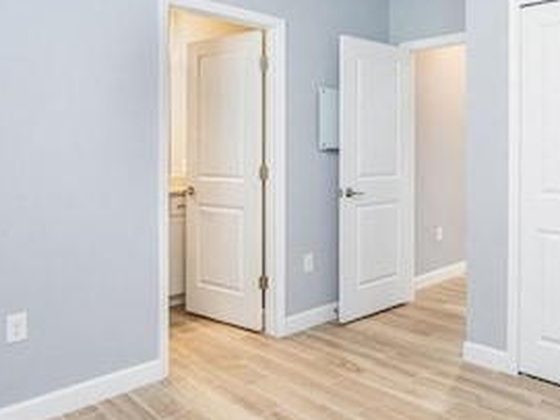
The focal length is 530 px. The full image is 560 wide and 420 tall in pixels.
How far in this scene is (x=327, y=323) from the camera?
390 centimetres

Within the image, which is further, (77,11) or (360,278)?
(360,278)

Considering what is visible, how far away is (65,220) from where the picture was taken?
2706 millimetres

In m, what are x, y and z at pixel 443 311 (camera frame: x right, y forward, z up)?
(1.28, 4.07, -0.77)

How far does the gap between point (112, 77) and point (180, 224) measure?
1912mm

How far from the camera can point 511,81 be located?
2.72m

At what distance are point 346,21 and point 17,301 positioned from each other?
277cm

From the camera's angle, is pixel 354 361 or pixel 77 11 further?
pixel 354 361

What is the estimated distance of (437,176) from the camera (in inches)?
190

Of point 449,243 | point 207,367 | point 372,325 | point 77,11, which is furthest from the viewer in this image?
point 449,243

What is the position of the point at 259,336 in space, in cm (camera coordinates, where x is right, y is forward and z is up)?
(-11, 371, -82)

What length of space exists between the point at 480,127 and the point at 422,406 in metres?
1.52

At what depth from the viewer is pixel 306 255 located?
3786 mm

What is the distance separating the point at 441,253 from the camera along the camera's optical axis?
489 cm

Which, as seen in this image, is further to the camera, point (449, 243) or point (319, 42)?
point (449, 243)

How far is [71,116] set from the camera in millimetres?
2671

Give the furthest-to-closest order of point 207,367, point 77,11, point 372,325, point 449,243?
point 449,243, point 372,325, point 207,367, point 77,11

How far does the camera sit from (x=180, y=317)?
13.7 feet

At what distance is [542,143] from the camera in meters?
2.66

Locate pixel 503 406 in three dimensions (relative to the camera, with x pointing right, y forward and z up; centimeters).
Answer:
(110, 257, -94)

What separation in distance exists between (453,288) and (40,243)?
3.39 meters

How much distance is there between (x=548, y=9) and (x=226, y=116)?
2.20 m

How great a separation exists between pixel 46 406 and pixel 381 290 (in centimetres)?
232
